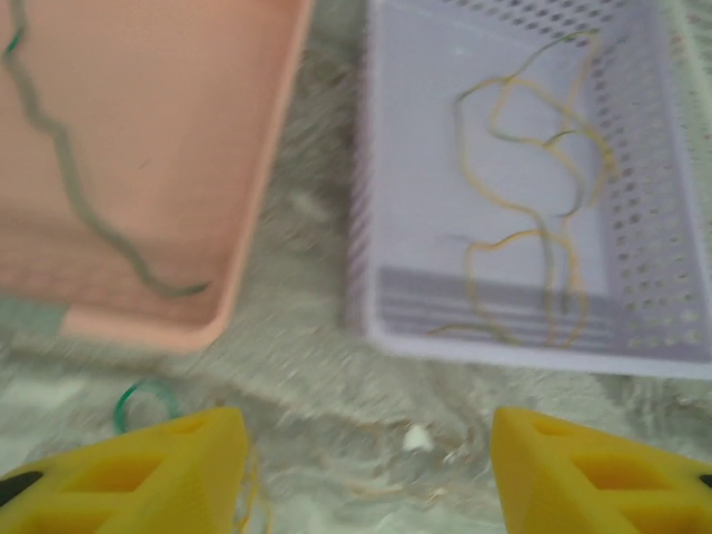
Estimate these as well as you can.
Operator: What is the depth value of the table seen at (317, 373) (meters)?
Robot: 0.288 m
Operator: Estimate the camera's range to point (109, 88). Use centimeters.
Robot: 29.3 cm
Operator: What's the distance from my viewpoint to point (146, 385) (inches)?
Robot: 10.1 in
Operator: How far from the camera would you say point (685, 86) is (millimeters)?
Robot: 338 mm
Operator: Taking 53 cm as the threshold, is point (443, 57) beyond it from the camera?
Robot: no
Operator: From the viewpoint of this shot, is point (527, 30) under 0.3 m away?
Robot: no
